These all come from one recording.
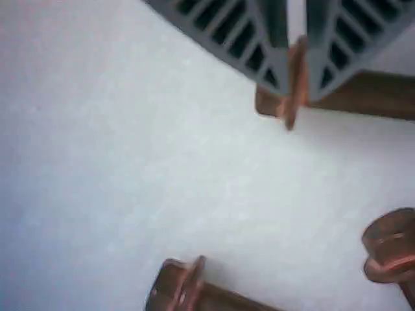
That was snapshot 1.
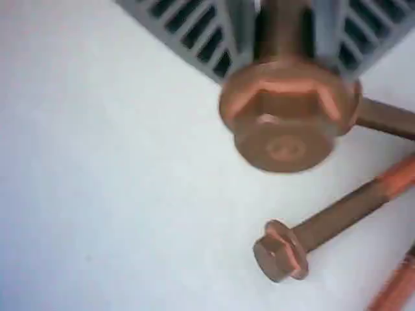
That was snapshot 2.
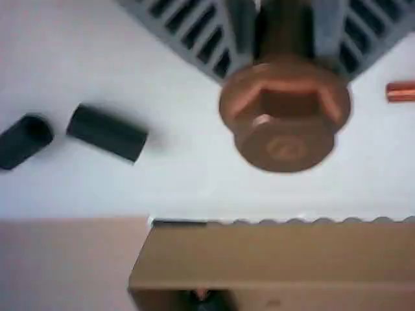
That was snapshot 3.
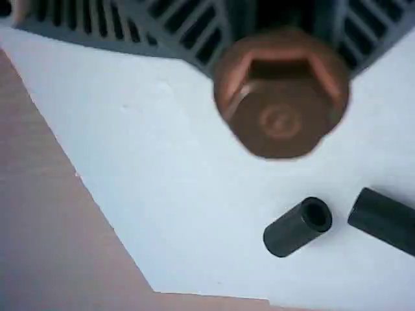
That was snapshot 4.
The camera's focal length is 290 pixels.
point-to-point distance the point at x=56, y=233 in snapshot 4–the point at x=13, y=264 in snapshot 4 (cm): 3
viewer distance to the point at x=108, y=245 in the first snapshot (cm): 15
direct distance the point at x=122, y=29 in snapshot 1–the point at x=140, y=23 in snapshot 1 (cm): 1
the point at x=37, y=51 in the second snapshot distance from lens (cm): 22
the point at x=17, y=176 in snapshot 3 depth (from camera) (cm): 23
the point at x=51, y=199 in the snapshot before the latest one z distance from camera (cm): 23
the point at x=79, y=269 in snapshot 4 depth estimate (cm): 18
